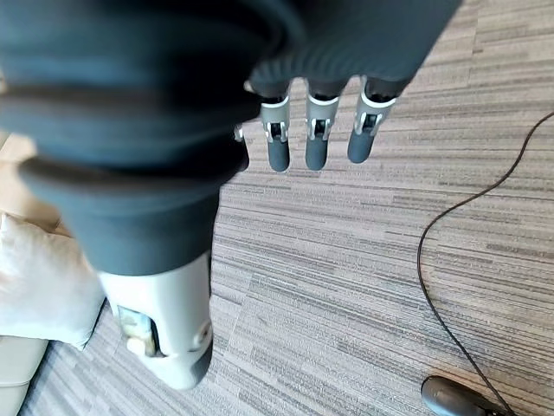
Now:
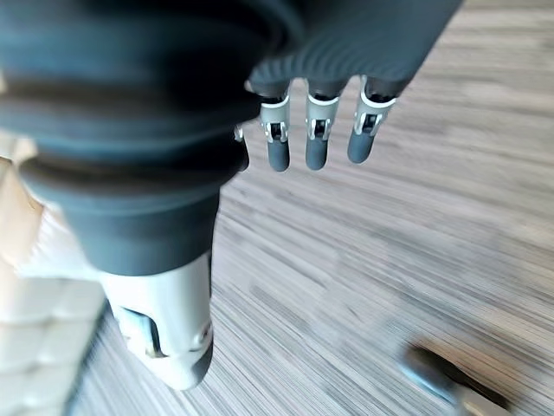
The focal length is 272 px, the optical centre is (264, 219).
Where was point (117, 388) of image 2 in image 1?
out of view
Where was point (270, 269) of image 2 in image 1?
hidden
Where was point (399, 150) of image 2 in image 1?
[286, 189]
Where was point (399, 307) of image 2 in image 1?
[293, 307]
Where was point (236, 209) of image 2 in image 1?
hidden
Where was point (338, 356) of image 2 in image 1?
[253, 361]
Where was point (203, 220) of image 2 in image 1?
on the gripper
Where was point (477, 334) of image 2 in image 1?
[345, 316]
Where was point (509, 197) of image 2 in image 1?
[353, 213]
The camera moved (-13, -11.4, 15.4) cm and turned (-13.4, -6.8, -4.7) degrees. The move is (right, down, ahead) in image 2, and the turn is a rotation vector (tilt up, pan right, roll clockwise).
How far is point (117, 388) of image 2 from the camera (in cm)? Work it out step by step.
In image 1: out of view, so can't triangulate
Depth ≈ 102.5 cm
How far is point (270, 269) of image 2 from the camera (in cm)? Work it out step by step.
In image 1: hidden, so can't triangulate
Depth ≈ 76.4 cm
